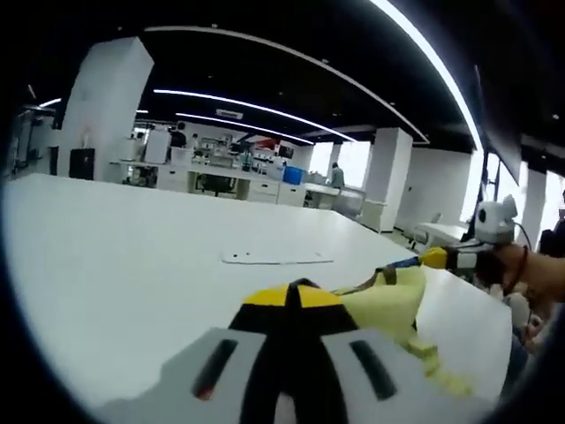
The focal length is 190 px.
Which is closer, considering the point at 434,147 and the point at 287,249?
the point at 287,249

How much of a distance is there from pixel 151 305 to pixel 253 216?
565 mm

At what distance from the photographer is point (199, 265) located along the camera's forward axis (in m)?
0.329

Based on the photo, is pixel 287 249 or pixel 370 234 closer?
pixel 287 249

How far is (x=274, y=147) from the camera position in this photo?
512.8 cm

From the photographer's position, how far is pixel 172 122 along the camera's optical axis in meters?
4.325

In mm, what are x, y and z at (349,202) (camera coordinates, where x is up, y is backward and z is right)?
(100, -2706, 873)

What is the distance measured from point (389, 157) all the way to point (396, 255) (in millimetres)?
3798

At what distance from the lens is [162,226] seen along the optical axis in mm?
437

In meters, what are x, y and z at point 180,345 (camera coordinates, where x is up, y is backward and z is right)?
(-0.161, -0.147, -0.130)

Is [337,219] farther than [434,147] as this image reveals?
No

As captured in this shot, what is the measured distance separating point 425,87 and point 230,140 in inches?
199.80

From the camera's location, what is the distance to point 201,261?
34.6cm

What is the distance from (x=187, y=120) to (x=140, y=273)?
6.153 meters

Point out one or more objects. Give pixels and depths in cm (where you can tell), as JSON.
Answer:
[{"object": "yellow garment", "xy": [395, 305]}, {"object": "thin outlined template", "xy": [275, 258], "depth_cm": 44.2}, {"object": "white table", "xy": [132, 256]}]

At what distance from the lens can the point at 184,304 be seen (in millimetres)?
217

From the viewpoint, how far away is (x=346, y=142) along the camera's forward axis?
5533 mm

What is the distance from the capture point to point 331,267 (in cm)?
45.1
